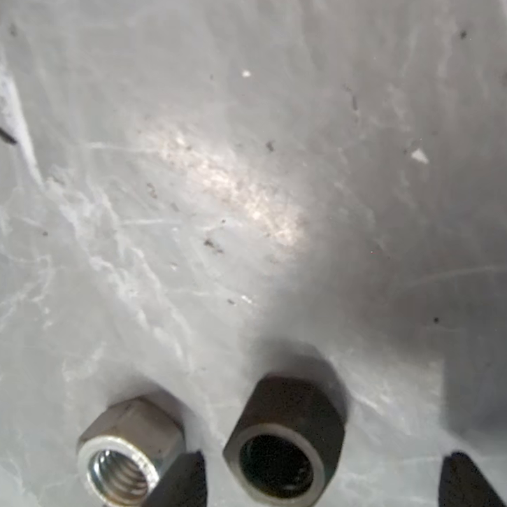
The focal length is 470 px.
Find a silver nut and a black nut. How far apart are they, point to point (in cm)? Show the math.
Silver nut: pixel (129, 447), depth ≈ 11.2 cm
Black nut: pixel (283, 450), depth ≈ 10.8 cm
Difference in the image plane ≈ 3.7 cm
Depth difference = 11.2 - 10.8 = 0.4 cm
Straight-line distance = √(difference in the image plane² + depth difference²) = √(3.7² + 0.4²) = 3.7 cm
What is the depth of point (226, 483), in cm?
12.6
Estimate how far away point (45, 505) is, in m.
0.15
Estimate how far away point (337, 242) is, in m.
0.10
